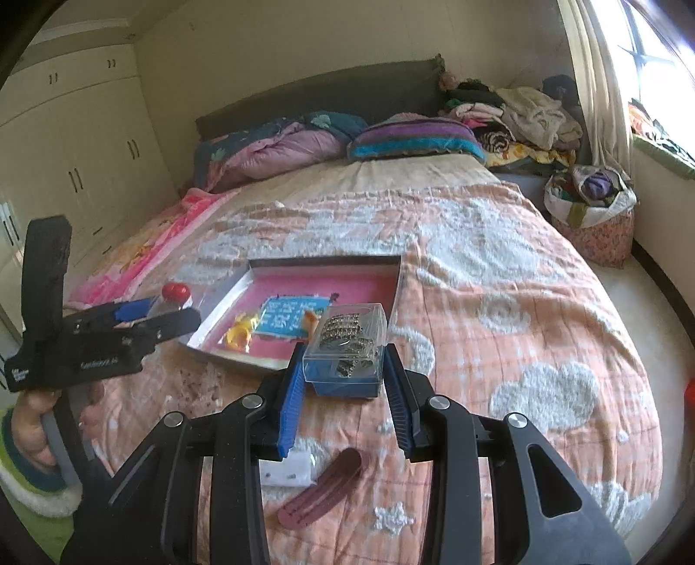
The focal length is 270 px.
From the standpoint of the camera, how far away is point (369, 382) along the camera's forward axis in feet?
0.35

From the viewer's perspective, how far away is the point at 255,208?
2.779 feet

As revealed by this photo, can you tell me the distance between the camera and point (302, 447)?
0.778 ft

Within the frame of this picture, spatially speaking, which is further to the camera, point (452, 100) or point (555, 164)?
point (452, 100)

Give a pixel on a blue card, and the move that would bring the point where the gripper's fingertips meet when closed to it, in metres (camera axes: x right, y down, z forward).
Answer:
(289, 320), offset (-0.083, 0.015, 0.256)

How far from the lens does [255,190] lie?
117.0 cm

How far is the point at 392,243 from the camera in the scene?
19.97 inches

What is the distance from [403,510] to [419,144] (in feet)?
4.01

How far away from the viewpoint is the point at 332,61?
1605mm

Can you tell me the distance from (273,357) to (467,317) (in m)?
0.26

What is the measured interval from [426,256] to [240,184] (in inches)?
49.69

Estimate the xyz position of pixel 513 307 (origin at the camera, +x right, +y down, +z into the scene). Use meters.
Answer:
(0.223, 0.029, 0.304)

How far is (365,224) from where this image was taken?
1.971 ft

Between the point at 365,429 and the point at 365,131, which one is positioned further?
the point at 365,131

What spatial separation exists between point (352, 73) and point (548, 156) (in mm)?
1510

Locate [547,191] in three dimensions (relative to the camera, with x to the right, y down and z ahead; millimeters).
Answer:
(1094, -505, 1070)

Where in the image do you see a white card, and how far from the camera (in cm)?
(287,472), 21.0 cm

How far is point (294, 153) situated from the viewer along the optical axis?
4.092ft

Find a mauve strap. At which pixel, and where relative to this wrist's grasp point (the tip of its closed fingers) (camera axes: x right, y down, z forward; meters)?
[324, 487], offset (-0.020, 0.150, 0.065)

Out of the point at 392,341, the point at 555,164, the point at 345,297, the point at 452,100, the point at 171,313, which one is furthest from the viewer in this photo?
the point at 452,100
